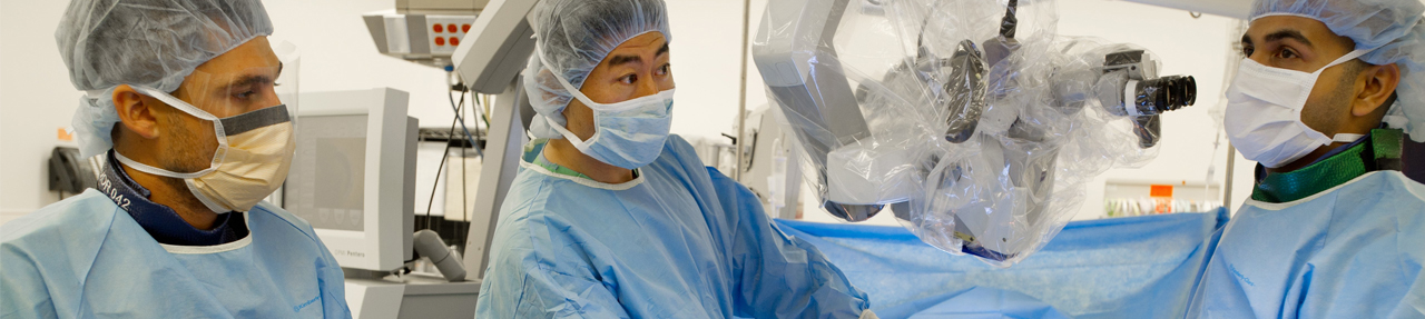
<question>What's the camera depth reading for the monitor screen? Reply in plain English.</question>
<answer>Approximately 1.55 metres.</answer>
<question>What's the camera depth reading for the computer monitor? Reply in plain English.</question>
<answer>Approximately 1.53 metres.</answer>
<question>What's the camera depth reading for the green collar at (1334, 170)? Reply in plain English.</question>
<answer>Approximately 1.12 metres.</answer>
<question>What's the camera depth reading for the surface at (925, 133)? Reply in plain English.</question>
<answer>Approximately 1.03 metres.</answer>
